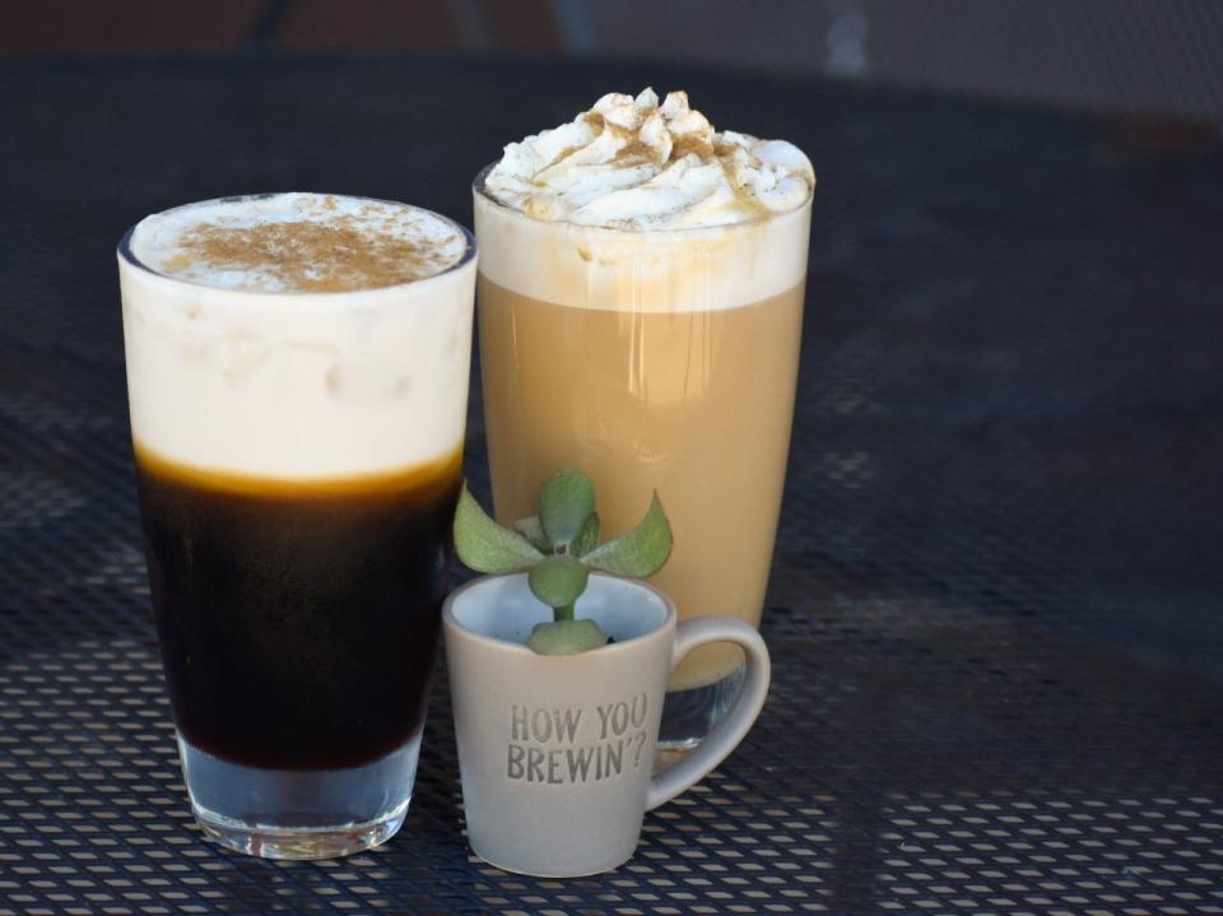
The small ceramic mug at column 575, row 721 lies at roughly 694 millimeters from the camera.
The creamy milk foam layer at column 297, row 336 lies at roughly 662 millimeters from the camera.
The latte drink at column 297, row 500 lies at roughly 682 millimeters from the camera.
